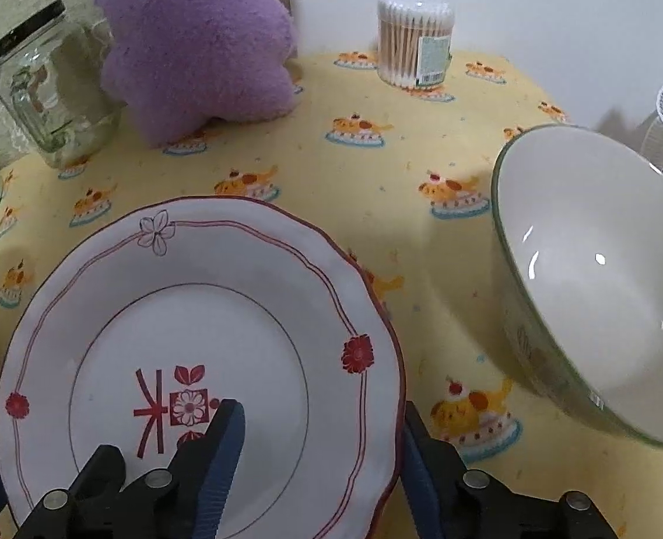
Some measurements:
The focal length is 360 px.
<question>Which is nearest the camera out of the spot at column 340, row 297 and the spot at column 86, row 176? Return JSON.</question>
<answer>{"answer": "spot at column 340, row 297"}</answer>
<question>Which is nearest the camera out of the spot at column 83, row 359 and the spot at column 555, row 497? Return JSON.</question>
<answer>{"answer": "spot at column 555, row 497"}</answer>
<question>what's the real distance the spot at column 83, row 359 to the spot at column 123, row 378
Give it in inches. Return JSON.</question>
<answer>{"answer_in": 1.1}</answer>
<question>From where this photo was taken, how far away is the spot at column 24, row 336 (inches)? Return JSON.</question>
<answer>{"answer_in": 4.8}</answer>
